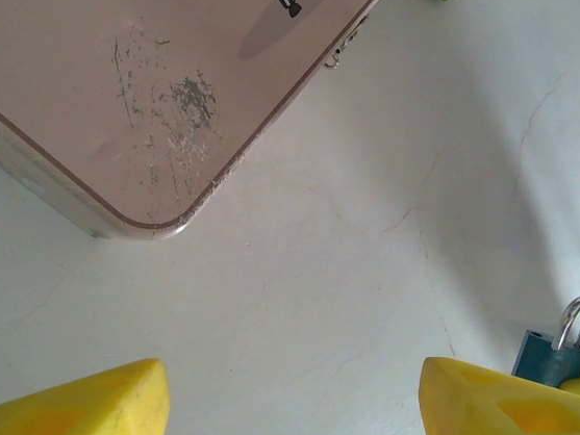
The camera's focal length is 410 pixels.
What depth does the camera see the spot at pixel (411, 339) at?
Approximately 279 mm.

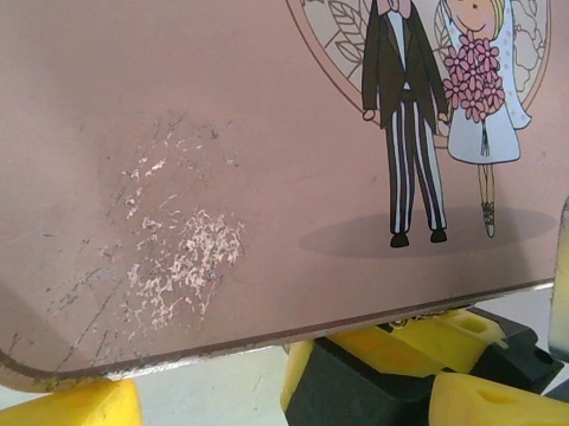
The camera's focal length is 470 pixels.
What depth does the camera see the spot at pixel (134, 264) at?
Approximately 84 mm.

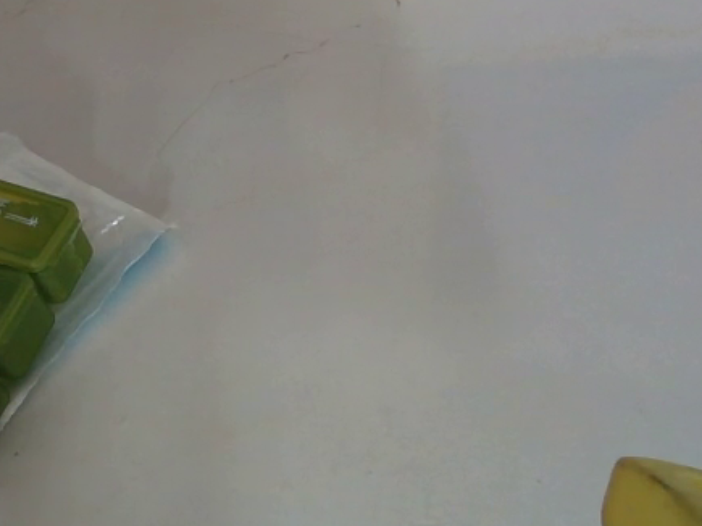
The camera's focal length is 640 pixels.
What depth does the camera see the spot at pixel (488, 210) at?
Approximately 227 mm.

